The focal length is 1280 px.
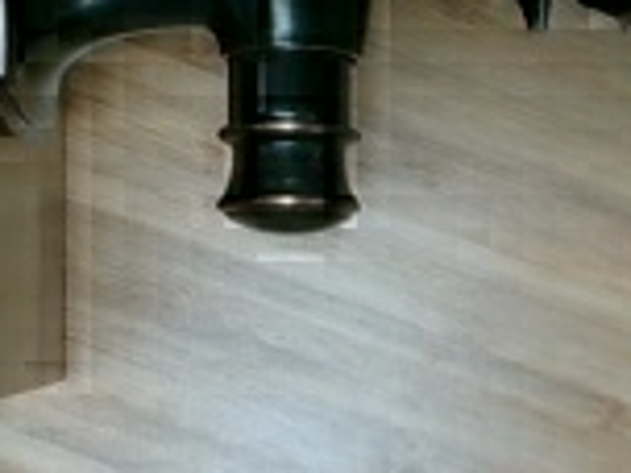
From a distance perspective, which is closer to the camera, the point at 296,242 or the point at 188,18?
the point at 188,18

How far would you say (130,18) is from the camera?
21.5 centimetres

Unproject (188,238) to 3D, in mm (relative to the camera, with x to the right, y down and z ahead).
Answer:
(-28, 0, 279)

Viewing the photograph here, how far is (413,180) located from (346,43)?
0.065 metres

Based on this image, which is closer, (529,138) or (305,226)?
(305,226)

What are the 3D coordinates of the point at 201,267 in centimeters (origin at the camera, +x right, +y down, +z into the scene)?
(-2.5, 0.7, 27.8)

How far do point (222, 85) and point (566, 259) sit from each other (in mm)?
84

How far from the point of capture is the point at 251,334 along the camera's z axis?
27.7 cm

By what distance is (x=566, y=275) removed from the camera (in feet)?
0.911

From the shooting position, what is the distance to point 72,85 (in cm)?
28.1

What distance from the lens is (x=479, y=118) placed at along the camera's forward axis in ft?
0.918

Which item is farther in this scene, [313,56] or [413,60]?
[413,60]

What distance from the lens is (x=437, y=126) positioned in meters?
0.280

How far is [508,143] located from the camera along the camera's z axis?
0.917 feet

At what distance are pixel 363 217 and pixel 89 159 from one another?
6.1 cm

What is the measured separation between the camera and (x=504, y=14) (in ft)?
0.922

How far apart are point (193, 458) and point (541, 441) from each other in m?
0.075

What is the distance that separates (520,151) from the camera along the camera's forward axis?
0.279 m

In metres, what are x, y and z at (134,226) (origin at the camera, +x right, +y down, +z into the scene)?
(-0.039, -0.002, 0.279)

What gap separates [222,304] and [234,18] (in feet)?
0.262
